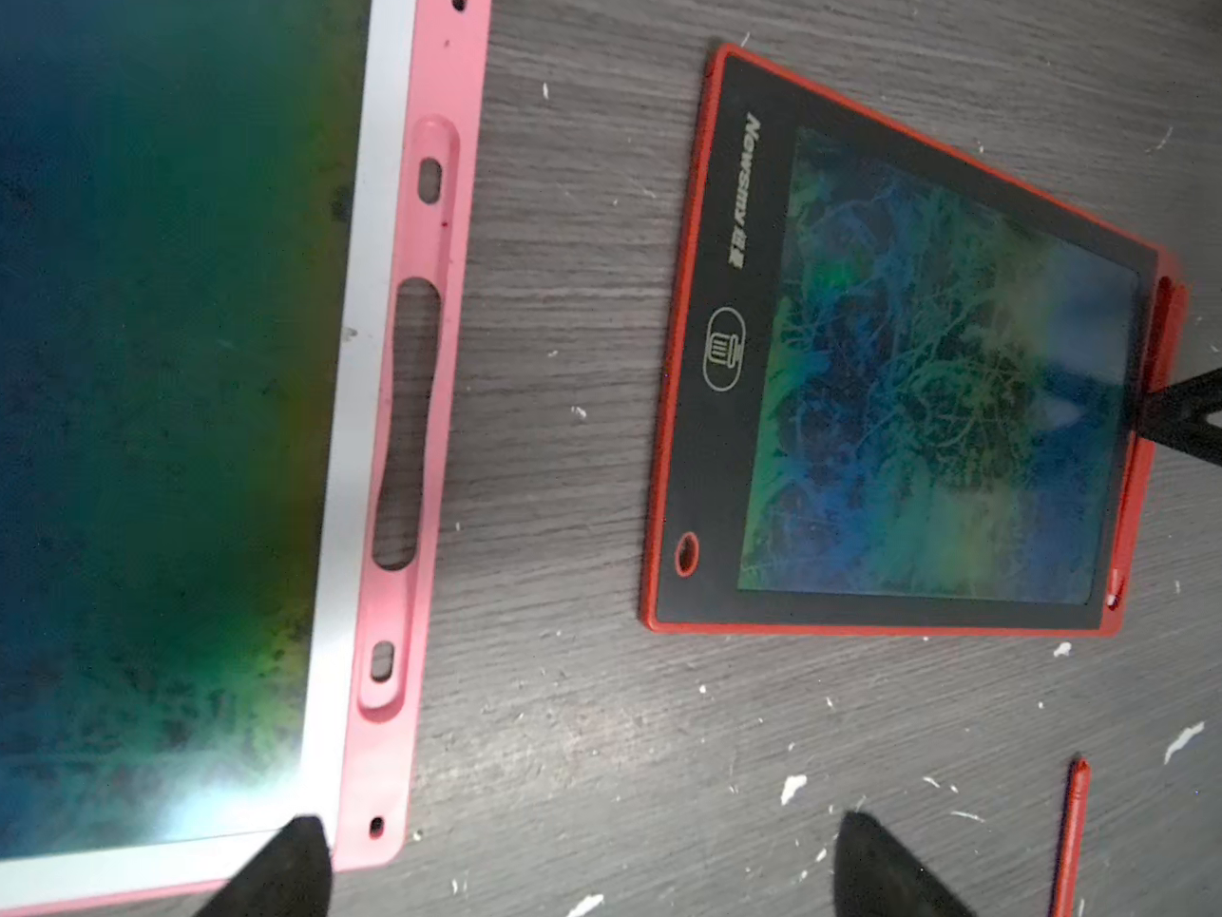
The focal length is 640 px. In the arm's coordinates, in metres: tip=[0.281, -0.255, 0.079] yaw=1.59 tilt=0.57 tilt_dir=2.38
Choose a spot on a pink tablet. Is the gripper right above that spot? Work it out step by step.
Pink tablet: at (419, 438)
Going straight down, the gripper lands at: (452, 707)
Offset right in the picture ≈ -0.007 m
Offset up in the picture ≈ 0.060 m
Picture right, in the arm's axes = (cos(yaw), sin(yaw)) = (cos(1.59), sin(1.59)) = (-0.019, 1.000)
Picture up, in the arm's axes = (-sin(yaw), cos(yaw)) = (-1.000, -0.019)
Move = offset right × picture right + offset up × picture up = -0.007 × (-0.019, 1.000) + 0.060 × (-1.000, -0.019) = (-0.060, -0.008) m
New position = tip + move = (0.281, -0.255) + (-0.060, -0.008) = (0.221, -0.263) m
Length of the move = √((-0.060)² + (-0.008)²) = 0.061 m
Lined up (within 0.02 m)? 0.061 ≥ 0.02, so no
